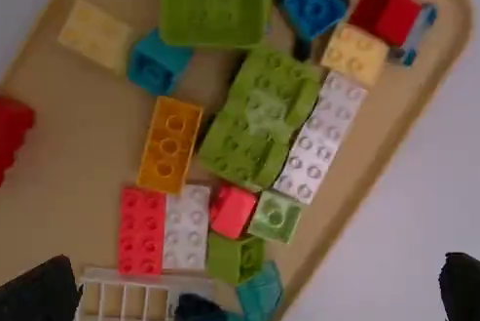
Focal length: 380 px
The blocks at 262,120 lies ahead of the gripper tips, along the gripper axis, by seventeen centimetres.
